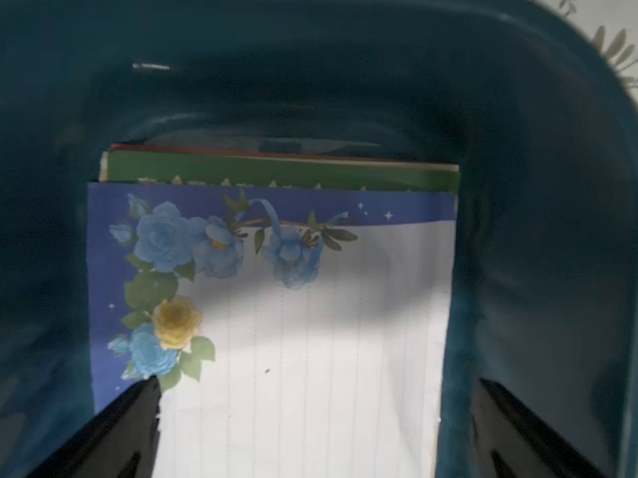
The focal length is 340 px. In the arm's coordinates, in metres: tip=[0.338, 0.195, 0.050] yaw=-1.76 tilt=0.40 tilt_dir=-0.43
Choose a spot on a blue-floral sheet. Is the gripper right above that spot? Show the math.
Blue-floral sheet: pixel (310, 330)
Going straight down, the gripper lands at: (313, 340)
Error right in the image ≈ -0.001 m
Error up in the image ≈ 0.004 m
Image right, in the arm's axes = (cos(yaw), sin(yaw)) = (cos(-1.76), sin(-1.76)) = (-0.188, -0.982)
Image up, in the arm's axes = (-sin(yaw), cos(yaw)) = (0.982, -0.188)
Move = error right × image right + error up × image up = -0.001 × (-0.188, -0.982) + 0.004 × (0.982, -0.188) = (0.004, 0.000) m
Goal = tip + move = (0.338, 0.195) + (0.004, 0.000) = (0.342, 0.195) m
Length of the move = √(0.004² + 0.000²) = 0.004 m
Lined up (within 0.02 m)? 0.004 < 0.02, so yes
